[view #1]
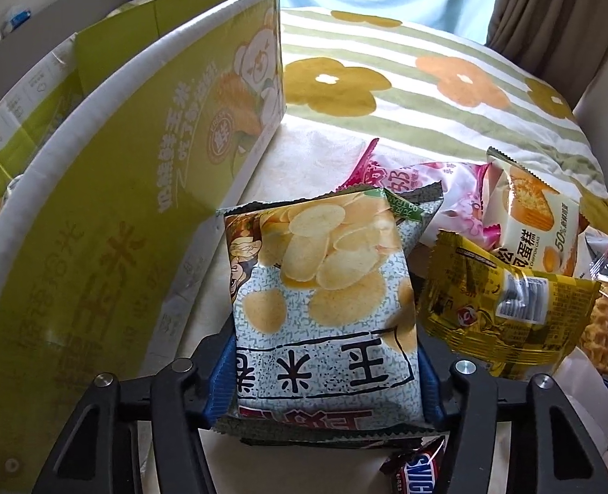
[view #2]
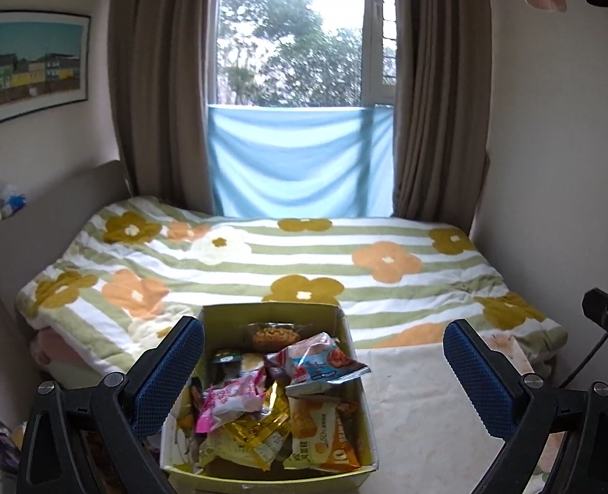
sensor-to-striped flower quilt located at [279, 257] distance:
120.0cm
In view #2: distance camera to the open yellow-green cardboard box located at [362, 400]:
33.1cm
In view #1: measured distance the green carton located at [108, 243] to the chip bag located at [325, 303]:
7.5cm
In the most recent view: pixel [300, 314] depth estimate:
51.1cm
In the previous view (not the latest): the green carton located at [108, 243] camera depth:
7.7cm
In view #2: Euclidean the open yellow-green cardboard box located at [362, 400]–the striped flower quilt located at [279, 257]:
90.2cm
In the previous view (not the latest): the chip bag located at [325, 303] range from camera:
9.2cm
